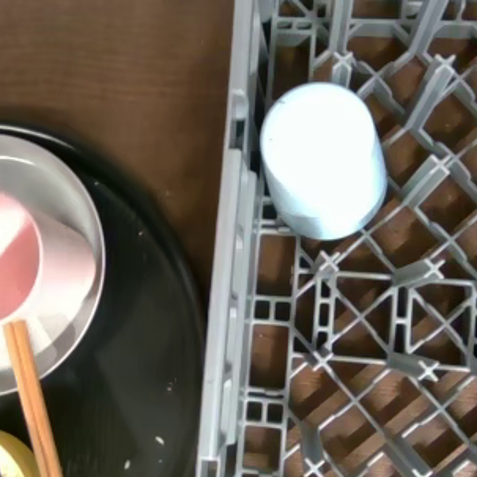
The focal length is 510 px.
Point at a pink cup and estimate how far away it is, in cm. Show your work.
Location: (32, 266)
Edges: (13, 319), (24, 208)
Span in pixels = √((24 - 13)² + (319 - 208)²) = 112 px
Real span ≈ 6.7 cm
Depth = focal length × real span / span in pixels = 510 × 6.7 / 112 = 30.5 cm
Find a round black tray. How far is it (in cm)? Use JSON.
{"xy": [123, 391], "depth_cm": 36.1}
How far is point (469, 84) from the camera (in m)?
0.35
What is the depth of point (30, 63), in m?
0.39
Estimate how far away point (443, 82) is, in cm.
27.4
